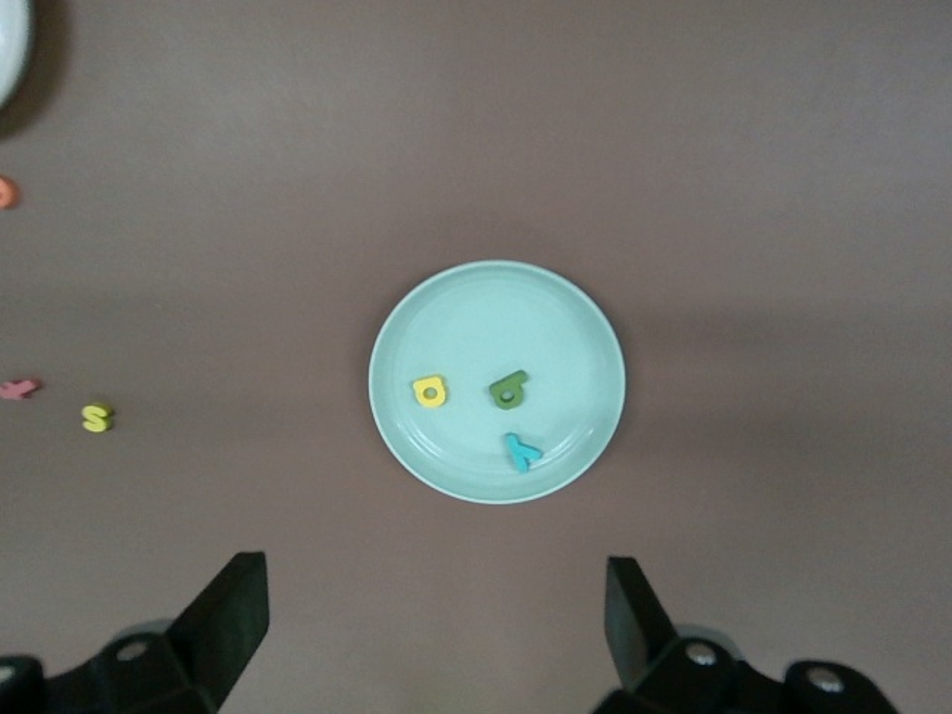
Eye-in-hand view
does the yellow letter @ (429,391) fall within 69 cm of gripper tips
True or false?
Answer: true
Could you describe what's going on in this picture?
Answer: A round, pale turquoise plate sits on a plain brownish surface with a few small colourful letters on it. More small pieces lie off to the left, and part of a whitish round object shows in the top left corner. Two black gripper fingers reach in from the bottom edge.
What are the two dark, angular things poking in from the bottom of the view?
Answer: Black gripper fingers
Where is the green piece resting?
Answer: The green piece is on the round plate.
